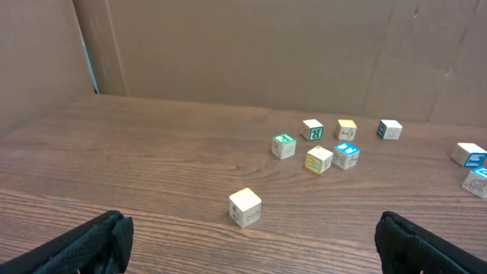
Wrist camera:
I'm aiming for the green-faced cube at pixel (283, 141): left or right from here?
right
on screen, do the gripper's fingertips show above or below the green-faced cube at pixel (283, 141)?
below
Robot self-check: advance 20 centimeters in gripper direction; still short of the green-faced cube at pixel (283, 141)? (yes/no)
yes
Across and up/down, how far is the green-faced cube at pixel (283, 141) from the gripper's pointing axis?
6.6 centimeters to the right, 11.8 centimeters down
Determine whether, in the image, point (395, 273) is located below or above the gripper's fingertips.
below
